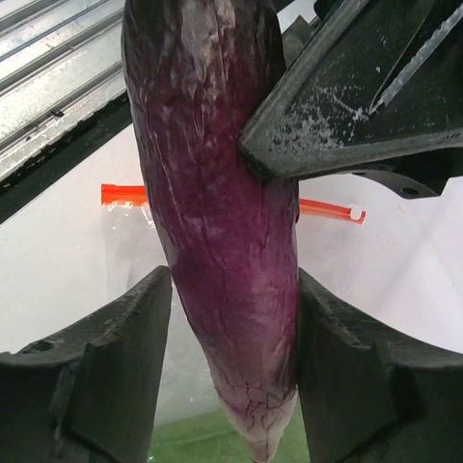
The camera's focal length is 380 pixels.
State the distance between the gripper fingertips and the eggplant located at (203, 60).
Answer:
Roughly 9 centimetres
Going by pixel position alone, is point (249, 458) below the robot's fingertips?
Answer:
Yes
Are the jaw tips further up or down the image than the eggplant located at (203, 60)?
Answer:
Down
